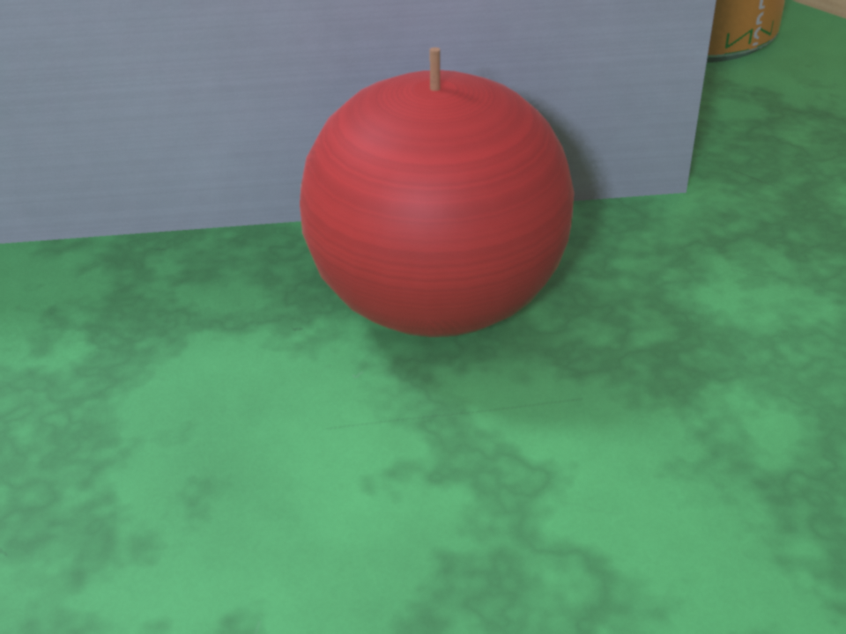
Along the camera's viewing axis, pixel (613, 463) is 10.0 in out.
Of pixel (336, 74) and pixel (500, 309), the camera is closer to pixel (500, 309).
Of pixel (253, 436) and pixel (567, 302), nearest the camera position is pixel (253, 436).
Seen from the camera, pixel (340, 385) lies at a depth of 10.9 in.
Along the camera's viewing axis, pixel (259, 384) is 10.9 in out.
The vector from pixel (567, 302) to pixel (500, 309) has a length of 1.6 in.
